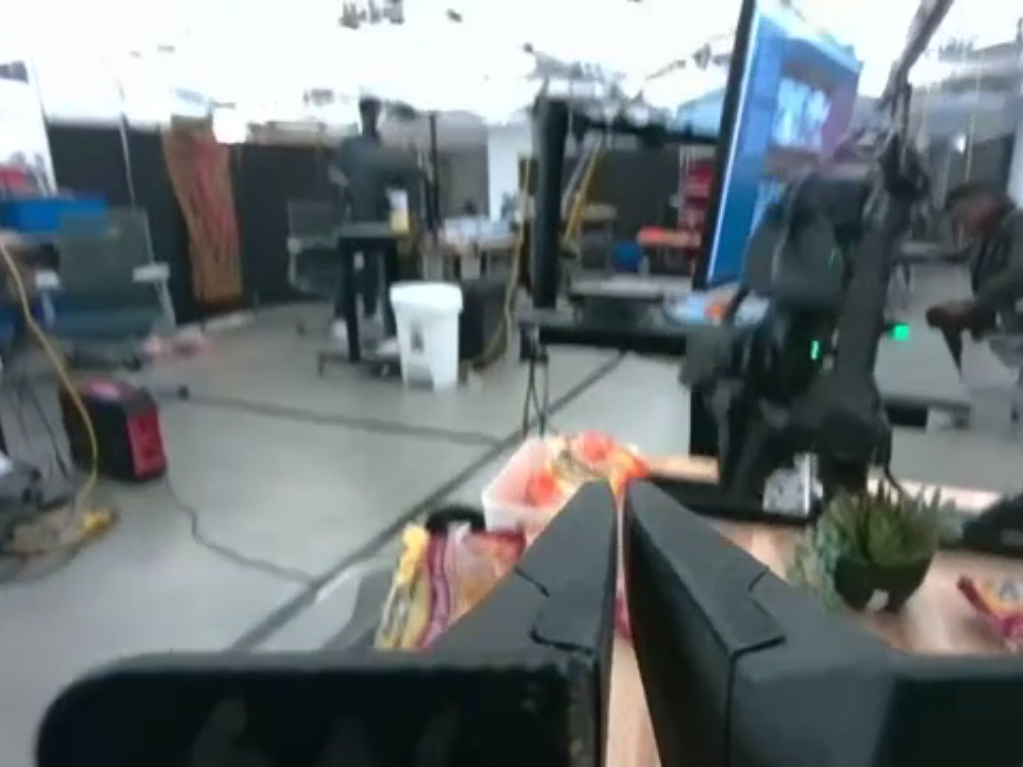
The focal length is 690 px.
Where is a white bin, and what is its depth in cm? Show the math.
Pixel: (429, 301)
Edge pixels: (426, 282), (426, 380)
Span in pixels = 380 - 282 = 98 px
Real span ≈ 59.5 cm
Distance = focal length × real span / span in pixels = 690 × 59.5 / 98 = 418.9 cm
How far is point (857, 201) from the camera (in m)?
0.542
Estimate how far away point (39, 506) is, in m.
2.708
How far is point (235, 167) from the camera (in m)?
5.340
